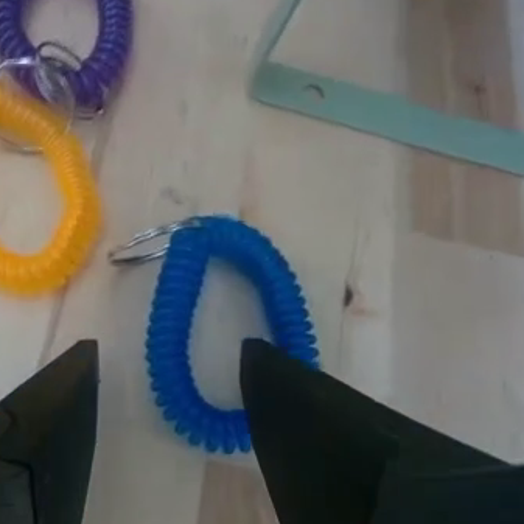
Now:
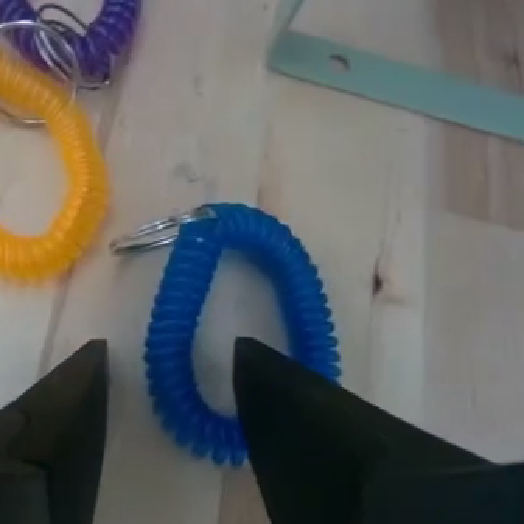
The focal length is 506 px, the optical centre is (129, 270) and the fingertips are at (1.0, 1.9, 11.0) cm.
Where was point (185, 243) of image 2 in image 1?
[176, 252]
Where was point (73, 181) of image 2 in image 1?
[69, 203]
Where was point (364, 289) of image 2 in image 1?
[336, 302]
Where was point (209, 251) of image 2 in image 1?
[197, 258]
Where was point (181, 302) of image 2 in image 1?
[175, 305]
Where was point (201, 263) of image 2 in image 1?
[191, 270]
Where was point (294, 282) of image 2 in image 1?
[276, 287]
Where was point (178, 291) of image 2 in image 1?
[172, 296]
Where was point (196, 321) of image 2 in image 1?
[190, 322]
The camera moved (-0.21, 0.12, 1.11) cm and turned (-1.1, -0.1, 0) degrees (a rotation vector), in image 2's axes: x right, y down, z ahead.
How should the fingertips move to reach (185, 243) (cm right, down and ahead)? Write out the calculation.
In image 1: (176, 252)
Lens distortion: small
Corrected for the turn = (176, 252) rotated by (1.1, 0.1, 0) degrees = (177, 242)
Shift in x = 177 - 185 = -8 px, too small to triangulate
Estimated depth ≈ 11.1 cm
Right of the camera = (x - centre x) · depth / focal length = (185 - 129) · 11.1 / 506 = 1.2 cm
Down from the camera = (y - centre y) · depth / focal length = (243 - 270) · 11.1 / 506 = -0.6 cm
Offset = (right, down, depth) - fingertips = (1.2, -0.6, 11.1) - (1.0, 1.9, 11.0) = (0.2, -2.5, 0.1) cm
Would the fingertips close on that exact spot? no
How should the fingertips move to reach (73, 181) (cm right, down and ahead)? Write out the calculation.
In image 1: (69, 203)
Lens distortion: small
Corrected for the turn = (69, 203) rotated by (1.1, 0.1, 0) degrees = (70, 193)
Shift in y = 193 - 181 = 12 px
Pixels from centre = 193 - 270 = -77 px
Depth = (focal length · move down - pixels from centre · move ahead) / shift = (506 · 0.12 - (-77) · 1.11) / 12 = (60.72 - (-85.47)) / 12 = 146.19 / 12 = 12.2 cm
Right of the camera = (x - centre x) · depth / focal length = (73 - 129) · 12.2 / 506 = -1.4 cm
Down from the camera = (y - centre y) · depth / focal length = (181 - 270) · 12.2 / 506 = -2.1 cm
Offset = (right, down, depth) - fingertips = (-1.4, -2.1, 12.2) - (1.0, 1.9, 11.0) = (-2.4, -4.0, 1.2) cm
Would the fingertips close on that exact spot? no
